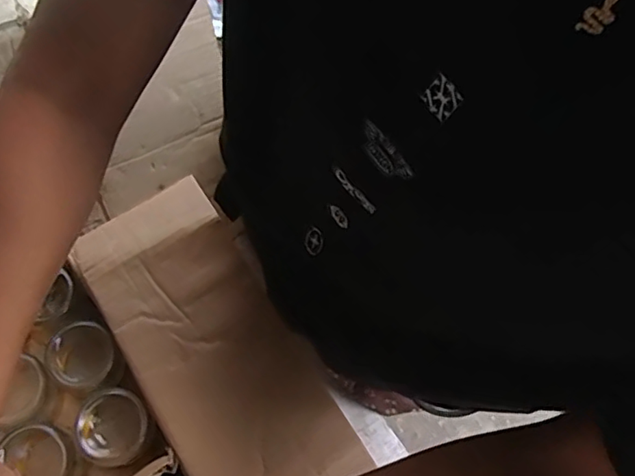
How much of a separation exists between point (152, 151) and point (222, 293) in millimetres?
208

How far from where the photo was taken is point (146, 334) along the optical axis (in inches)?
17.24

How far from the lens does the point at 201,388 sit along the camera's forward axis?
16.91 inches

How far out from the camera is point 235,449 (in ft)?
1.37

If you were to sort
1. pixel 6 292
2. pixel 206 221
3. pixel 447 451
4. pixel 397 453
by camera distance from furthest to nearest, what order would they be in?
1. pixel 397 453
2. pixel 206 221
3. pixel 447 451
4. pixel 6 292

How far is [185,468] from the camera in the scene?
40.6 cm

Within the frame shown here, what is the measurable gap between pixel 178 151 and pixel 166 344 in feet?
0.81

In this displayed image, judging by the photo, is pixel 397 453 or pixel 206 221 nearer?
pixel 206 221

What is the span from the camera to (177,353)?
0.44 metres

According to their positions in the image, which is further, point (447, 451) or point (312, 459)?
point (312, 459)

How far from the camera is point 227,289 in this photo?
0.46 meters

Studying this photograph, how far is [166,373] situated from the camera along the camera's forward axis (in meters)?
0.43

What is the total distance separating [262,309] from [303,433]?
0.10 meters

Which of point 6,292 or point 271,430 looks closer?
point 6,292

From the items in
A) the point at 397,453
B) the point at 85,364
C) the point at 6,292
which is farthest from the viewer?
the point at 397,453

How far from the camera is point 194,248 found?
46.4 cm

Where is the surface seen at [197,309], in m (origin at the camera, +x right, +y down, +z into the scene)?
(-0.103, 0.061, 0.452)

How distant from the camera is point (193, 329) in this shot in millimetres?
447

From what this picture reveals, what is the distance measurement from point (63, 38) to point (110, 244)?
21.8cm

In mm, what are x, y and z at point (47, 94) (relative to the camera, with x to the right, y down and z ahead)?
(-146, -77, 272)

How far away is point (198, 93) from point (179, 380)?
0.30 m

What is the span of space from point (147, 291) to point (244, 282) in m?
0.08

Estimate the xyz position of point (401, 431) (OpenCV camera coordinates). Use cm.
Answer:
(9.2, 22.4, 66.0)
